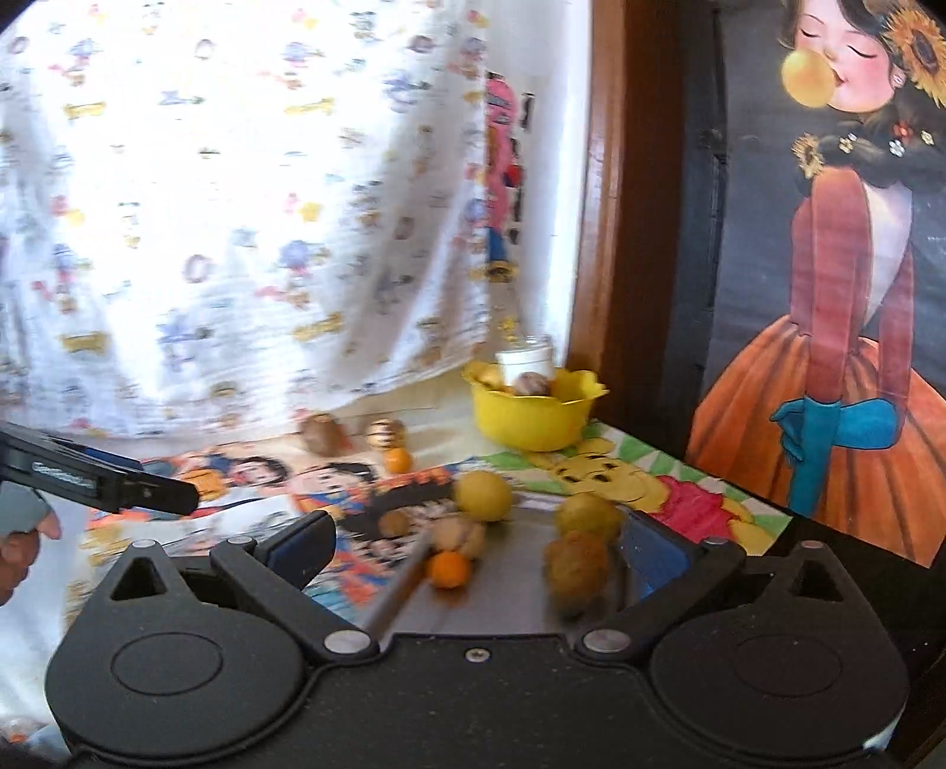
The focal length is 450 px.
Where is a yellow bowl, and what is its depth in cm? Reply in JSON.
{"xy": [527, 423], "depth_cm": 59.7}
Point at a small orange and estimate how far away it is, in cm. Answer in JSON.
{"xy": [448, 569], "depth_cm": 34.9}
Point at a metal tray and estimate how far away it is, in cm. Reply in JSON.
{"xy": [504, 599], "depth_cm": 34.7}
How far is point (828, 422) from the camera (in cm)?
59.5
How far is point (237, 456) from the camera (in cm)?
51.9
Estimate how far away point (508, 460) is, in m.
0.61
